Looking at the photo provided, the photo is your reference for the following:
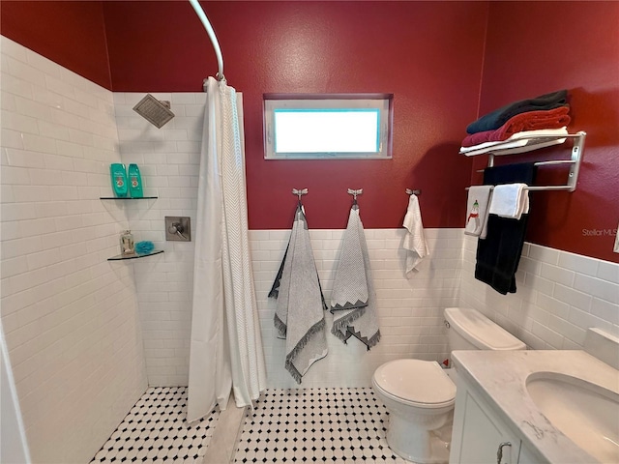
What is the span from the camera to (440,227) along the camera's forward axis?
1.73 metres

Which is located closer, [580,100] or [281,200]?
[580,100]

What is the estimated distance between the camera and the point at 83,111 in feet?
4.44

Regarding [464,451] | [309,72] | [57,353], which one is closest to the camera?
[464,451]

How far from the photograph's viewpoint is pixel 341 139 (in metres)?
1.75

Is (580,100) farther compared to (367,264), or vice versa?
(367,264)

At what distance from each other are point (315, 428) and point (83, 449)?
4.08ft

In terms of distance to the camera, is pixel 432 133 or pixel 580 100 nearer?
pixel 580 100

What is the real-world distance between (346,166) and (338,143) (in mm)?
206

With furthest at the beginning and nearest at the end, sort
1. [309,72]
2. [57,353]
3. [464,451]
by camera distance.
[309,72] > [57,353] > [464,451]

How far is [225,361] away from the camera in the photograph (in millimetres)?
1681

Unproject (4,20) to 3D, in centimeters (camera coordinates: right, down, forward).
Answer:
(-119, -83, 100)

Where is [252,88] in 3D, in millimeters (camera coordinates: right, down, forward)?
(-348, -882, 1573)

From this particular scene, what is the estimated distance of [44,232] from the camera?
1.14m

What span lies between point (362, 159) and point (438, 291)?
1.06 m

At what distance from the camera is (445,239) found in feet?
5.72

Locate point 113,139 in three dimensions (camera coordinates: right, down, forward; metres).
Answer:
(-1.19, -0.56, 1.55)

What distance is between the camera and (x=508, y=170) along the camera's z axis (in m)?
1.25

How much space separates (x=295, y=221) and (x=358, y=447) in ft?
4.47

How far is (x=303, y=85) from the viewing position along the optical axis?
158cm

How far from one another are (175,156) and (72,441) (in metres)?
1.59

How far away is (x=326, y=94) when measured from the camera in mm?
1598

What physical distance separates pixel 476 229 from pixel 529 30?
1016mm
